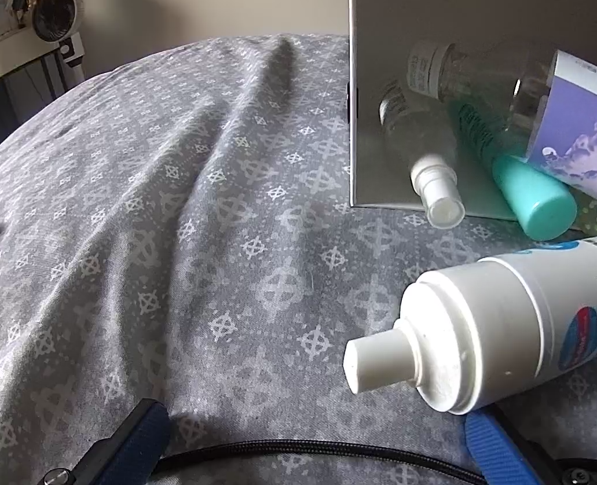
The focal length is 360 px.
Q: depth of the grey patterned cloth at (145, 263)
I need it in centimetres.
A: 20.5 cm
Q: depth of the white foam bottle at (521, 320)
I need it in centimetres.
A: 9.3 cm
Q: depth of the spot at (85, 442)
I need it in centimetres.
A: 12.9 cm
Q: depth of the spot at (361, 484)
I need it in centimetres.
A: 11.6 cm
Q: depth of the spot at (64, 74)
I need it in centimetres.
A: 125.1 cm
